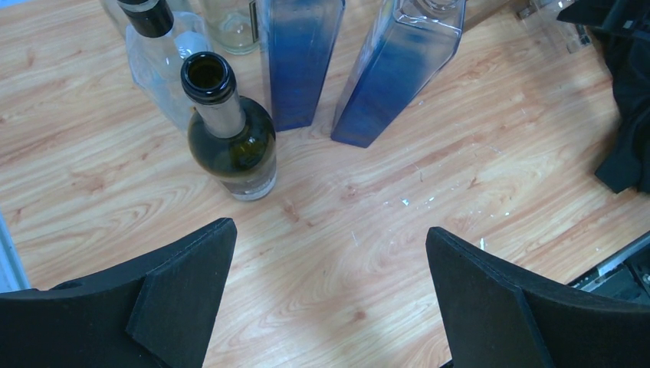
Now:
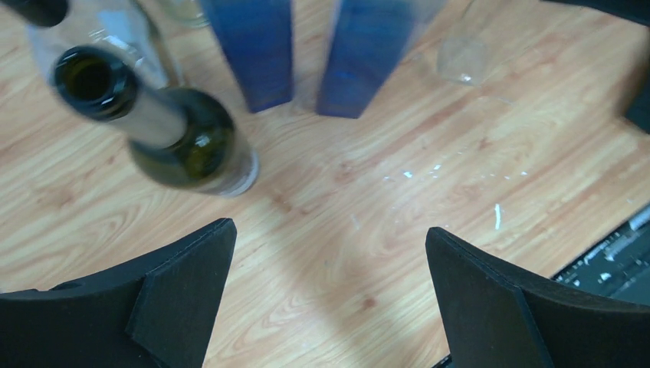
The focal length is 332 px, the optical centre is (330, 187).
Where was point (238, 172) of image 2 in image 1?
[266, 175]
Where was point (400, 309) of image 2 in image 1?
[388, 324]
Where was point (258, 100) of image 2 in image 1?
[282, 121]
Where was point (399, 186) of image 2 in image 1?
[397, 212]
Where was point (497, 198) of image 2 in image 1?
[482, 233]
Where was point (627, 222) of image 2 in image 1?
[595, 268]
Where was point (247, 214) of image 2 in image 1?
[259, 219]
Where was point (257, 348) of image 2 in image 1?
[251, 346]
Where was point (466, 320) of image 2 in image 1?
on the gripper
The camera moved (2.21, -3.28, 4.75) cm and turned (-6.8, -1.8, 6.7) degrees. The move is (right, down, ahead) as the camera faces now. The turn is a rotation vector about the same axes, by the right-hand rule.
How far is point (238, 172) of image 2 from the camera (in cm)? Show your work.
Same point in image 1: (266, 175)
Lens distortion: small
Without the rotation = (266, 175) rotated by (6.8, 1.8, -6.7) degrees = (273, 142)
Shift in x = 273 - 238 = 35 px
Pixels from centre = 273 - 330 = -57 px
Depth = (focal length * move right - pixels from centre * move ahead) / shift = (332 * 2.21 - (-57) * 4.75) / 35 = (733.72 - (-270.75)) / 35 = 1004.47 / 35 = 28.7 cm
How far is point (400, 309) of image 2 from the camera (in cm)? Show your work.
Same point in image 1: (388, 324)
Lens distortion: small
Without the rotation = (388, 324) rotated by (6.8, 1.8, -6.7) degrees = (409, 273)
Shift in y = 273 - 309 = -36 px
Pixels from centre = 273 - 187 = 86 px
Depth = (focal length * move down - pixels from centre * move ahead) / shift = (332 * (-3.28) - 86 * 4.75) / (-36) = (-1088.96 - 408.5) / (-36) = -1497.46 / (-36) = 41.6 cm
